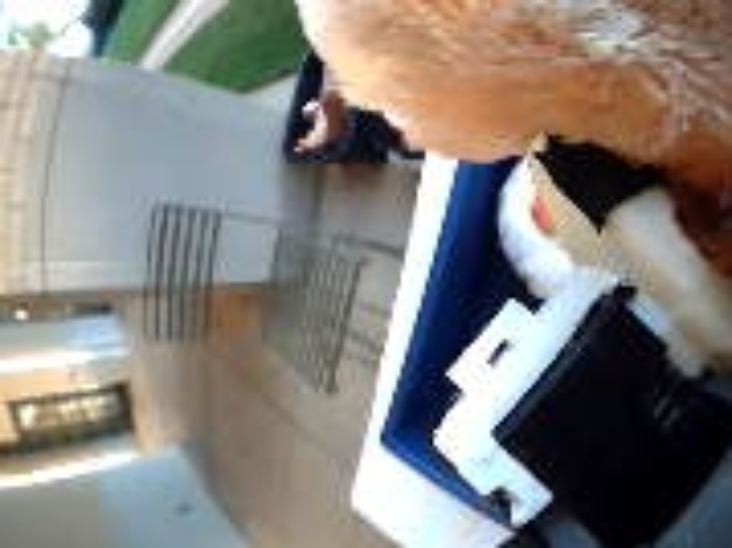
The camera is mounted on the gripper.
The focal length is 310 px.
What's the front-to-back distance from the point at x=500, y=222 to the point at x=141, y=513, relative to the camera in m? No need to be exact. Roughly 2.0m
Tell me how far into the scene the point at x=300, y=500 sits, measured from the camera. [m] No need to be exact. Roughly 1.7m
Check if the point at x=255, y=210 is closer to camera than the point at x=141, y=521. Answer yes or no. Yes
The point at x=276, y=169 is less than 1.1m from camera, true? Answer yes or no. No
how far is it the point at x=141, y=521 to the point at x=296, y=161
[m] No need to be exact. Roughly 3.8m
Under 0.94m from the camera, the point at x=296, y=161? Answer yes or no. No
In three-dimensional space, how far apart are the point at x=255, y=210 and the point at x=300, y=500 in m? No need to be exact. Roughly 1.9m
